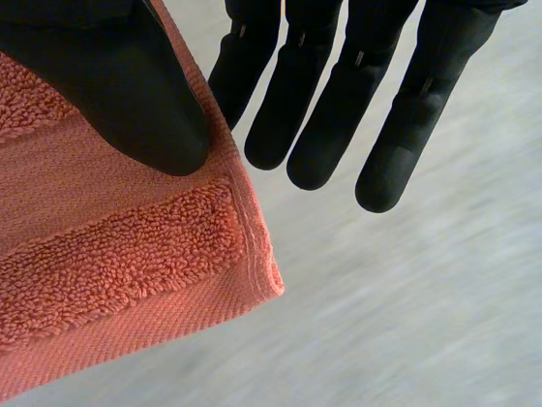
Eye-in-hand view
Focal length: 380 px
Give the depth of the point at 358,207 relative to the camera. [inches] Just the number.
23.9
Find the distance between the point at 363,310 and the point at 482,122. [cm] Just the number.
37.8
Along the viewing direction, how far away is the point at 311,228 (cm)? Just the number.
58.7
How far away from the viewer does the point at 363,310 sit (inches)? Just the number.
24.8
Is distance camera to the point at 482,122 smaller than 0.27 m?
No.
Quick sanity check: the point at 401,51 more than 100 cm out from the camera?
No.
